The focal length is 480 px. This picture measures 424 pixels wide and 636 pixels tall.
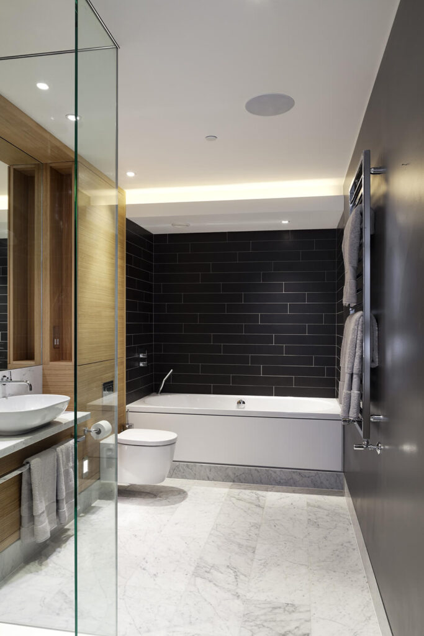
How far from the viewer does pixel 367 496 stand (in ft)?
9.21

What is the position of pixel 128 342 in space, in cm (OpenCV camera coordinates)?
(-81, 24, 472)

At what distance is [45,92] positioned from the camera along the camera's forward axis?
2379 millimetres

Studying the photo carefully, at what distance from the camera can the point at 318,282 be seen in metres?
5.11

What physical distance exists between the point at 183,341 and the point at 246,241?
131 centimetres

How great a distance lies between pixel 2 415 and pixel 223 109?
212 centimetres

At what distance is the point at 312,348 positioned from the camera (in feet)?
16.8

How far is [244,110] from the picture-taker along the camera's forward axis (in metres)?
2.92

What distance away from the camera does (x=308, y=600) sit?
8.15ft

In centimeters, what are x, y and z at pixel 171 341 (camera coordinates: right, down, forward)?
(-46, 26, 545)

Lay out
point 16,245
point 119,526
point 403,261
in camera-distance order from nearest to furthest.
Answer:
point 403,261, point 16,245, point 119,526

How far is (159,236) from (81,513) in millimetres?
4185

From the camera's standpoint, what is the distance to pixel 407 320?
1.76m

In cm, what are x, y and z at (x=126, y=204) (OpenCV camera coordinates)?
(-82, -109, 461)

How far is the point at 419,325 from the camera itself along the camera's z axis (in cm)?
159

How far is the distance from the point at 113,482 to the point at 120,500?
2.26 m

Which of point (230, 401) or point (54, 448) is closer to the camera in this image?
point (54, 448)

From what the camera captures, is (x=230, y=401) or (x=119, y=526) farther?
(x=230, y=401)

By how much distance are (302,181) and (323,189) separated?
0.22 m

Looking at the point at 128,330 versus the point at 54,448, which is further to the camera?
the point at 128,330

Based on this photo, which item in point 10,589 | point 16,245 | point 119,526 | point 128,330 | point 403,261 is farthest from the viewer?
point 128,330

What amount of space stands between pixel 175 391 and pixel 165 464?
159 centimetres

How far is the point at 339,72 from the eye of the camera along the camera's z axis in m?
2.49
